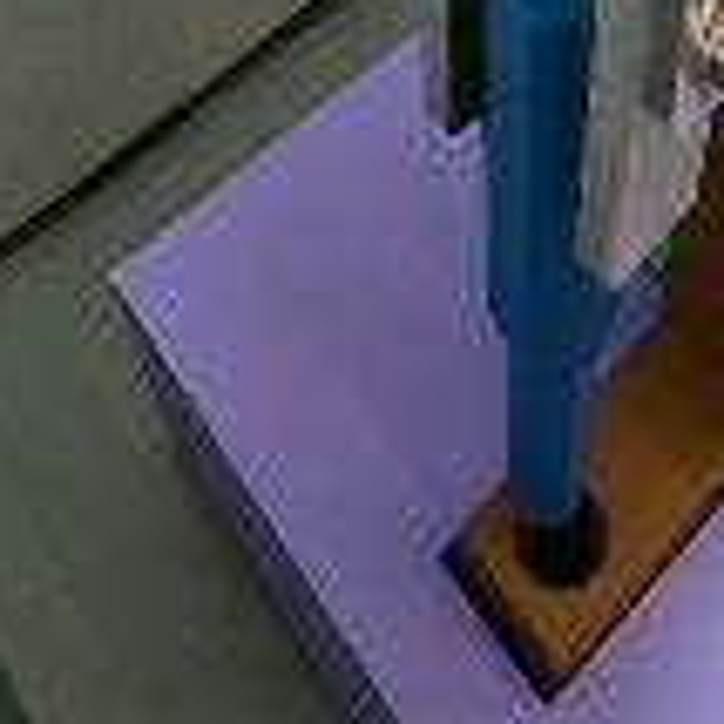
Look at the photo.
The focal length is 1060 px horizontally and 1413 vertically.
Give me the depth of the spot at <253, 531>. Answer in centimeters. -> 26 cm
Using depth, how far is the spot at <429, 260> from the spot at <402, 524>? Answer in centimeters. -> 5 cm
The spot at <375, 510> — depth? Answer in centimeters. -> 23 cm
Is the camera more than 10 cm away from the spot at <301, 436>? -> yes
